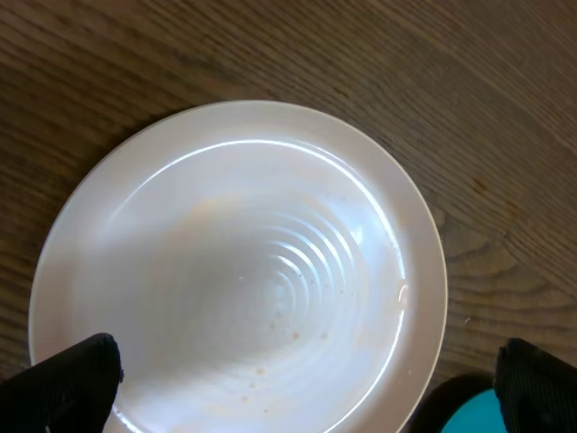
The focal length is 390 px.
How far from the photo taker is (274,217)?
195mm

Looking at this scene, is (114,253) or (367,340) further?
(367,340)

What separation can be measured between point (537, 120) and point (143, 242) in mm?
258

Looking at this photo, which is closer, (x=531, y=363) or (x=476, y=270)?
(x=531, y=363)

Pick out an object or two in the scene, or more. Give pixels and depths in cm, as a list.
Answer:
- round white plate (245, 241): 19.3 cm

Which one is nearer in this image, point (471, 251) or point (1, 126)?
point (1, 126)

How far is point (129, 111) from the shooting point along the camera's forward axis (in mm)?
187

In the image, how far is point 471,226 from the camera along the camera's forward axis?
0.793ft

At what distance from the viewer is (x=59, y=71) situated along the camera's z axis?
0.179 meters

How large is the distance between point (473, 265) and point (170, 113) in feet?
0.654

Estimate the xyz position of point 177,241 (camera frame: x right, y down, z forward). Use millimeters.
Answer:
(-51, 11, 184)

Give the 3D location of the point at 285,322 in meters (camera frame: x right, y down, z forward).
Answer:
(-0.001, 0.054, 0.199)

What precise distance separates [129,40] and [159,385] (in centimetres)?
16.2

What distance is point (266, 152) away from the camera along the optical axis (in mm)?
188

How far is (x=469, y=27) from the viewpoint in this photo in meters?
0.238

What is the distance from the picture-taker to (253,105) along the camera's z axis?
0.562ft

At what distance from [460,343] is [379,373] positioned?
0.069 metres

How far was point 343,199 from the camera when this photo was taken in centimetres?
20.0
